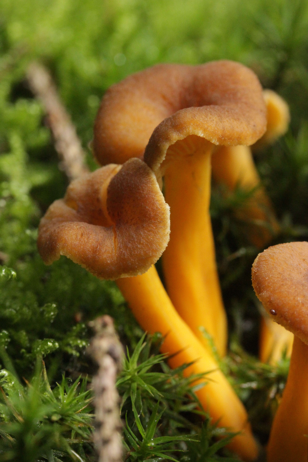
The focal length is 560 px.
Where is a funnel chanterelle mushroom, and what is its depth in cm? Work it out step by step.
Location: (183, 164)
Endpoints: (176, 65), (206, 347)
Span in the image = sqrt((206 - 176)**2 + (347 - 65)**2) = 284 px
Physical span ~ 5.6 cm
Distance from the camera = focal length * physical span / span in the image = 560 * 5.6 / 284 = 11.0 cm
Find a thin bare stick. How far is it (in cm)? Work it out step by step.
Location: (58, 122)
Endpoints: (34, 62), (79, 175)
Span in the image = sqrt((79 - 34)**2 + (175 - 62)**2) = 122 px
Physical span ~ 3.3 cm
Distance from the camera = focal length * physical span / span in the image = 560 * 3.3 / 122 = 15.1 cm
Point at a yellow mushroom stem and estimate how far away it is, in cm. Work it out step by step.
Location: (192, 240)
Endpoints: (183, 140), (205, 347)
Span in the image = sqrt((205 - 183)**2 + (347 - 140)**2) = 208 px
Physical span ~ 4.4 cm
Distance from the camera = focal length * physical span / span in the image = 560 * 4.4 / 208 = 11.8 cm
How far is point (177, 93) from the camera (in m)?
0.114
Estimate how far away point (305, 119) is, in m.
0.165
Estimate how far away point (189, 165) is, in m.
0.110
